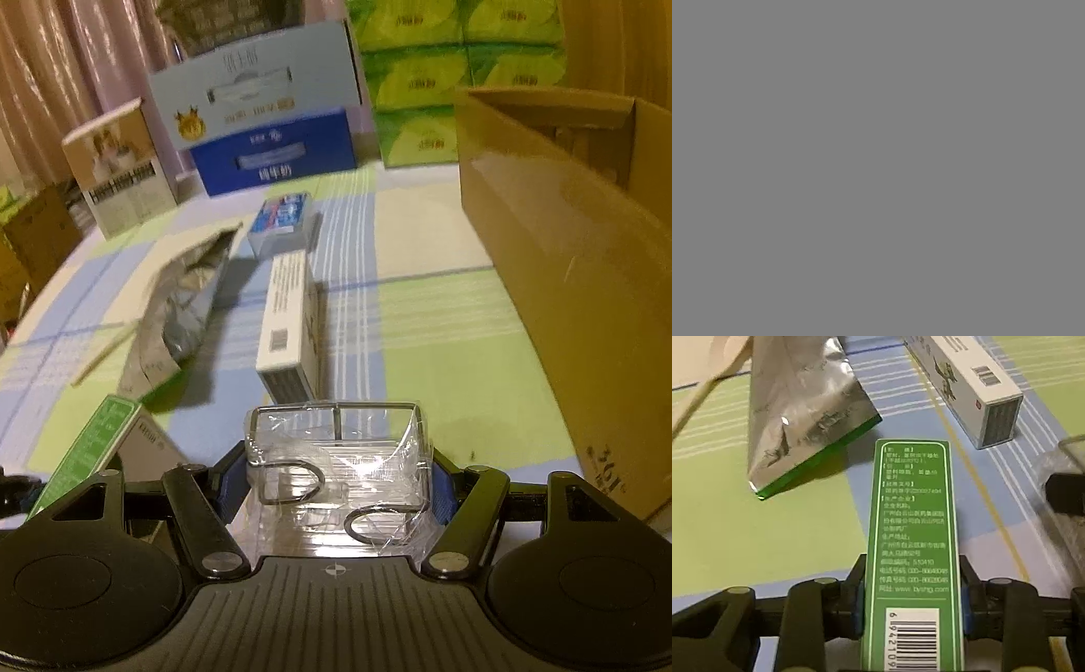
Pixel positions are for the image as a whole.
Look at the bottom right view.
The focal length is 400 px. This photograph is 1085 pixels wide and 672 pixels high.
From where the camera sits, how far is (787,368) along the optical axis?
21.1 centimetres

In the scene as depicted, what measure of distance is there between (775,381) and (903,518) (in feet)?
0.446

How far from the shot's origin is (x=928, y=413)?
24.9 centimetres

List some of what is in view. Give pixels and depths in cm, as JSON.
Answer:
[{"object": "silver foil pouch", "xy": [801, 383], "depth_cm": 20.3}, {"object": "white box", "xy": [961, 372], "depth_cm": 21.5}, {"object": "long green box", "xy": [913, 532], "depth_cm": 12.1}, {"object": "pale spoon", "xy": [730, 343], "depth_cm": 27.9}]

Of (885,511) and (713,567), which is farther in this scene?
(713,567)

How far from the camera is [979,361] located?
221mm

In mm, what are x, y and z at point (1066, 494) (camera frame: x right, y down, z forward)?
(74, -3, 144)

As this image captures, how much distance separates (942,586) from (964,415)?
14.6cm

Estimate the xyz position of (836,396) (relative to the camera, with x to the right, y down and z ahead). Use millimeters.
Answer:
(-22, -54, 195)

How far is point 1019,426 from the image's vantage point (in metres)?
0.242

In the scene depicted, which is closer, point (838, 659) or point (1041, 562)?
point (838, 659)

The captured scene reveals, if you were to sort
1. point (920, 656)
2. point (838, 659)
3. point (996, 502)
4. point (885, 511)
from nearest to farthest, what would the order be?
point (920, 656) → point (885, 511) → point (838, 659) → point (996, 502)

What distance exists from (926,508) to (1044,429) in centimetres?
15.6

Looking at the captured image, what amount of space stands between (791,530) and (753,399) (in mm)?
84

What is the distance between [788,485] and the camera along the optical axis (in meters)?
0.220

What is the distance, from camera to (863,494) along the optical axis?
0.216m

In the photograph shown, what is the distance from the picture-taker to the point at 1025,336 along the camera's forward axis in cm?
29.7

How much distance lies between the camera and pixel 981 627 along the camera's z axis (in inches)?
4.08
